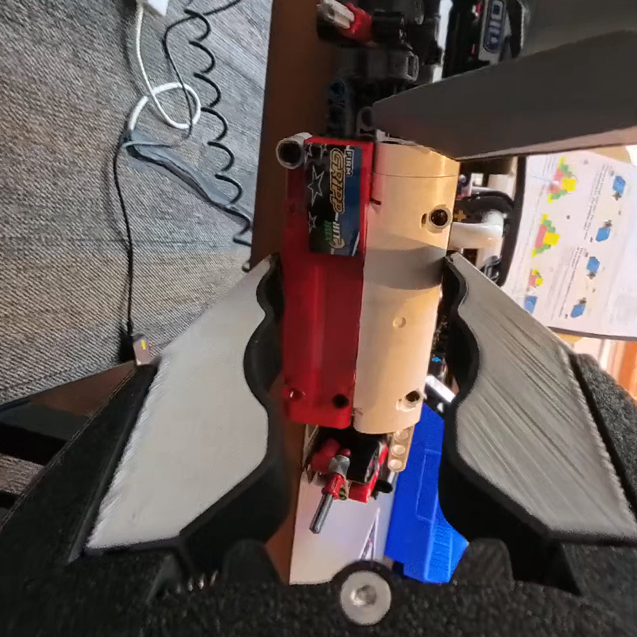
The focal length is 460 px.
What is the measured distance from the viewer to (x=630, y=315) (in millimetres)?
780

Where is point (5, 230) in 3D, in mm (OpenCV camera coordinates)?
(-484, -141, 784)

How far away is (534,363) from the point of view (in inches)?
3.45

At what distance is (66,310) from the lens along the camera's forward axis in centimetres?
91.5

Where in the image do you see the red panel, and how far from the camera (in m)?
(319, 337), 0.145 m

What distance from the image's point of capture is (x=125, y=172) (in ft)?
3.225

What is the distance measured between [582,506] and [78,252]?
0.987 meters

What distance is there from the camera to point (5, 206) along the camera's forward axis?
0.776 m

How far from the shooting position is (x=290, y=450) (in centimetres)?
18.0

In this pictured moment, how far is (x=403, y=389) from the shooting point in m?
0.146

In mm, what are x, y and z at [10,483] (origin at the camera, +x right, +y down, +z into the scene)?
(-522, 285, 873)

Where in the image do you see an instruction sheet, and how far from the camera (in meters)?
(602,249), 0.705 meters

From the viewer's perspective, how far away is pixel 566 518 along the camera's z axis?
0.200ft
